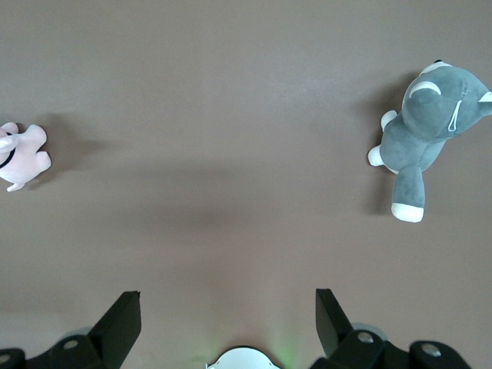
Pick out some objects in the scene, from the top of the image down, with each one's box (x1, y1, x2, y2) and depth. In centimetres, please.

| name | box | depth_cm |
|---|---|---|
| gray plush toy | [368, 61, 492, 223] | 43.9 |
| pink plush toy | [0, 122, 52, 191] | 56.8 |

